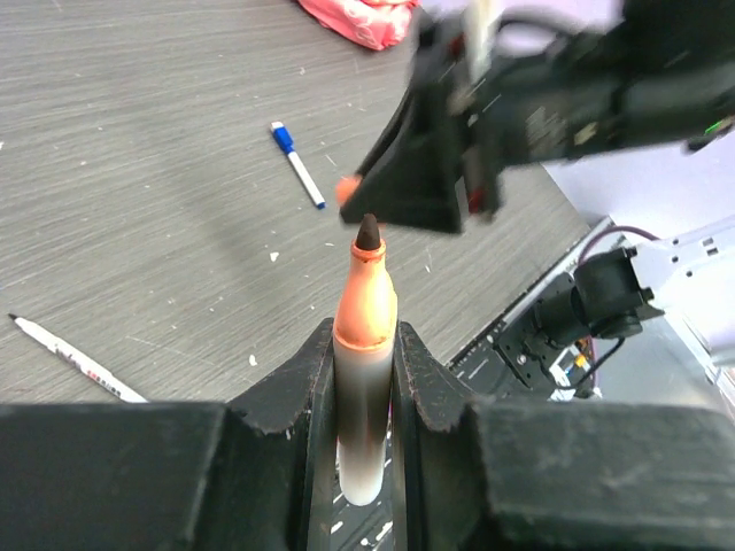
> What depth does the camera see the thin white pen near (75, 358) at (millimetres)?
328 millimetres
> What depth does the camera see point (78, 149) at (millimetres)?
395 millimetres
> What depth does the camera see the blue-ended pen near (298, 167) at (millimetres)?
494 millimetres
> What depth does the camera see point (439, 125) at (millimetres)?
209 millimetres
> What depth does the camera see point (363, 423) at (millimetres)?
119 millimetres
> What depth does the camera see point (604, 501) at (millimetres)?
30 millimetres
